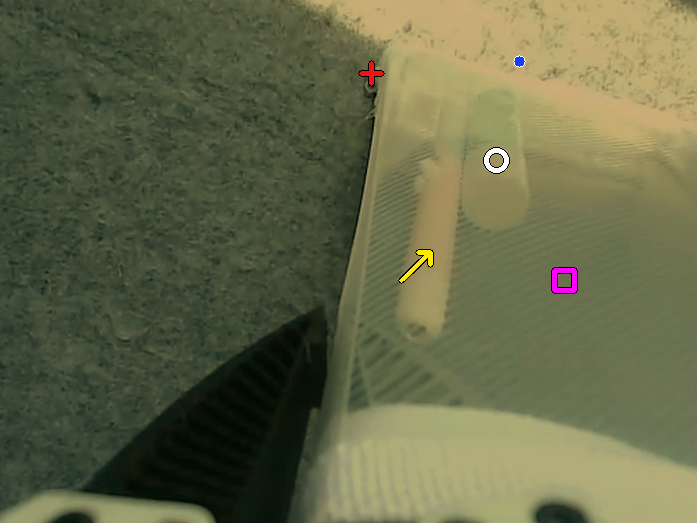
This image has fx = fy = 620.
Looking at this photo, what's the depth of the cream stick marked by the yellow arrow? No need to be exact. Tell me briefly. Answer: I'd estimate 17 centimetres.
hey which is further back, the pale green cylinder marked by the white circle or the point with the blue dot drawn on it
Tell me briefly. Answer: My answer is the point with the blue dot drawn on it.
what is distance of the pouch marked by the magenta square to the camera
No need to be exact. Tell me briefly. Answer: 18 centimetres.
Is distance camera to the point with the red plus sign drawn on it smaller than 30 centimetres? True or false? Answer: True.
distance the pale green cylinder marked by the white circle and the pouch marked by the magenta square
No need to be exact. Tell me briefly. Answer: They're about 4 centimetres apart.
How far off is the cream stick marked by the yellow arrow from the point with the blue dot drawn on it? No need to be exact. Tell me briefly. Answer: Estimated: 12 centimetres.
